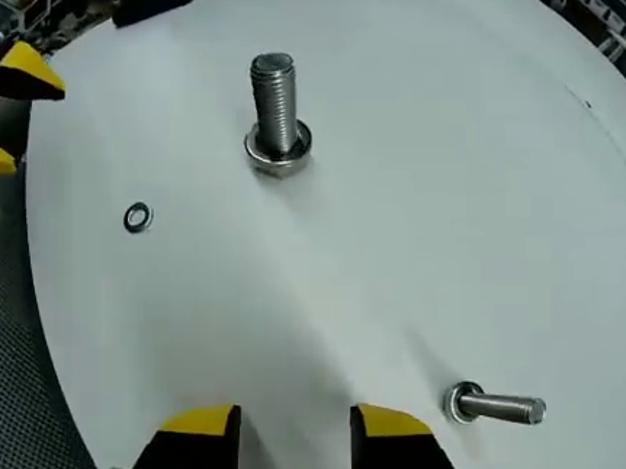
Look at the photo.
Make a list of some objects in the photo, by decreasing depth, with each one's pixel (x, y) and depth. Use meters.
1. small metal ring: [140, 215]; 0.168 m
2. metal bolt: [279, 143]; 0.146 m
3. small metal ring: [452, 398]; 0.123 m
4. metal bolt: [466, 401]; 0.113 m

